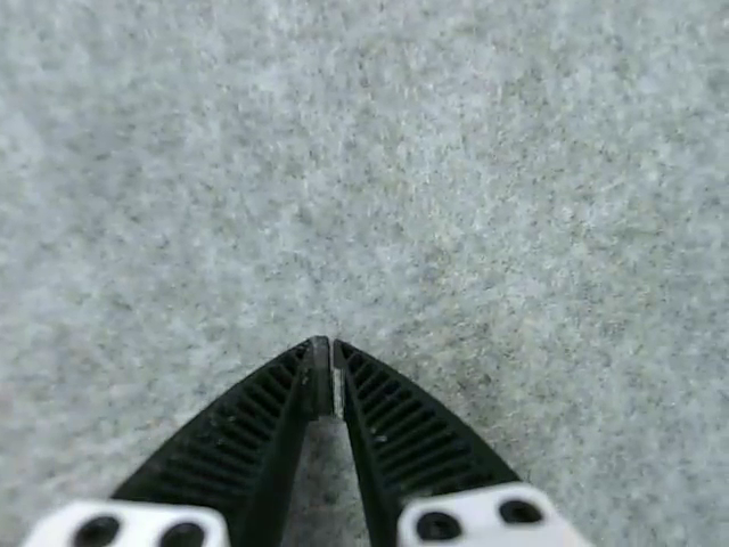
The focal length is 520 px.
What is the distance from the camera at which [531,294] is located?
0.119m

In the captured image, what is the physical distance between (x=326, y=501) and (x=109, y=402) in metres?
0.050

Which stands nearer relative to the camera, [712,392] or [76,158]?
[76,158]

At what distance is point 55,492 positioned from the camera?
0.339 ft

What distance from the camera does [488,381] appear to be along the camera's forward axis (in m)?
0.119

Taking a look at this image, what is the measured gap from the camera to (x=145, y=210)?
0.336 feet

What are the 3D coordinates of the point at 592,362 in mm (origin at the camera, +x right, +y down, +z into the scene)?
(58, 23, 124)

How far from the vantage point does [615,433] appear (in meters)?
0.126

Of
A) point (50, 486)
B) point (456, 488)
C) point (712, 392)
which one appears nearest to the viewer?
point (456, 488)

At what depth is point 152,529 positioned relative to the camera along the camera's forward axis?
71 millimetres

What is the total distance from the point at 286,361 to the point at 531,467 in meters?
0.064

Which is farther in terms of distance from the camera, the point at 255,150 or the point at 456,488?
the point at 255,150

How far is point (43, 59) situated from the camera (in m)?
0.097

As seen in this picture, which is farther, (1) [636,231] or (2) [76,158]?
(1) [636,231]

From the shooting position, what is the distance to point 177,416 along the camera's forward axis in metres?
0.107

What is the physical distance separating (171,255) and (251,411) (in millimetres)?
35

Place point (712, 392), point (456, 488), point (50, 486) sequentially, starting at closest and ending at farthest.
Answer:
point (456, 488)
point (50, 486)
point (712, 392)

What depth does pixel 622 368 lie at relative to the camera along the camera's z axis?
12.5cm

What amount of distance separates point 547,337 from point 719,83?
0.074 metres

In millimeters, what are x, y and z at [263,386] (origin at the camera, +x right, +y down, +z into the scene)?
(-18, 25, 106)

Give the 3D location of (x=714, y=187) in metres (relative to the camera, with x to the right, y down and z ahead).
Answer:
(0.089, -0.019, 0.126)

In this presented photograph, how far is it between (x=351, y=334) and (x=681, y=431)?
8.9 centimetres

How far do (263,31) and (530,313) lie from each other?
84 mm
